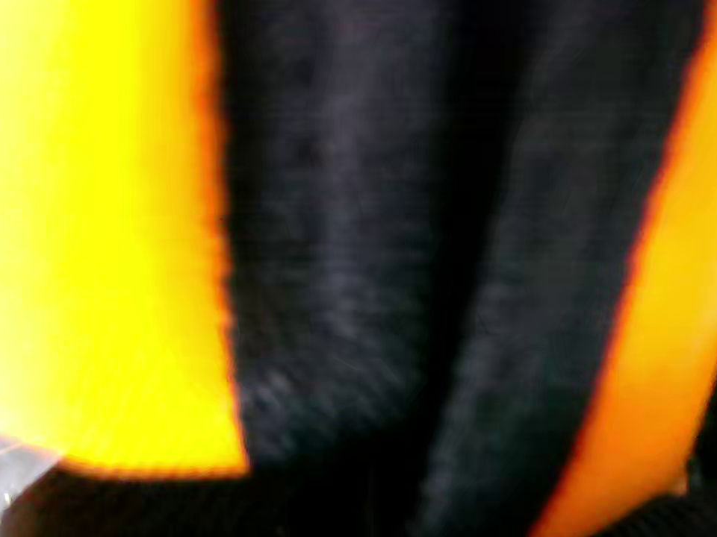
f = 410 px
### The spot at pixel (54, 237) or the spot at pixel (19, 467): which one is farther away from the camera? Tell me briefly.
The spot at pixel (19, 467), by depth.

### Depth reading at the spot at pixel (128, 494)? Round it. Tell me briefly.
0.05 metres, roughly.

### What's the range from the camera to the spot at pixel (699, 435)? Round it. Tell me briefly.
0.05 metres, roughly.

### Depth reading at the spot at pixel (680, 291)? Round it. Tell me briefly.
The camera is 0.05 metres from the spot at pixel (680, 291).

### Is it more than 0.06 metres from the camera to the spot at pixel (606, 80)? (yes/no)
No.

### How far does the camera sit from the spot at pixel (195, 66)? Round it. Tell me briefly.
About 0.05 metres from the camera.

### Distance from the spot at pixel (699, 435) to the spot at pixel (680, 291)? Round it. Tell me briefly.
It's about 0.02 metres.

### What's the straight distance from the spot at pixel (606, 80) over to the spot at pixel (128, 494)? Round it. Tell me briefly.
Roughly 0.08 metres in a straight line.

